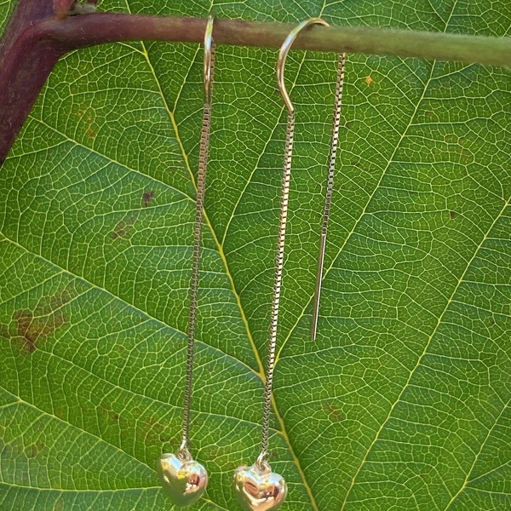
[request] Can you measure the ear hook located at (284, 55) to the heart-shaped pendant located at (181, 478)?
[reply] Just about 6.6 cm.
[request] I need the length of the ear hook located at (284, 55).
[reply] Roughly 1.2 cm at its longest.
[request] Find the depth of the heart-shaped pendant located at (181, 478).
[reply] That's 16.2 cm.
